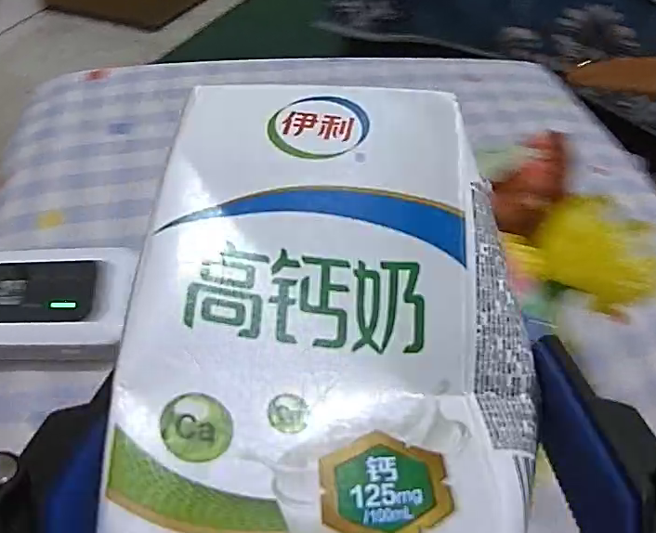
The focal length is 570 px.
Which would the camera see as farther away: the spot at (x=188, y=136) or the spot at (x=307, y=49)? spot at (x=307, y=49)
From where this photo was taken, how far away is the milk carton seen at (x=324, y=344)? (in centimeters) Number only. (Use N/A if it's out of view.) 9.6
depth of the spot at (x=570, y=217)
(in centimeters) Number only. 21.6
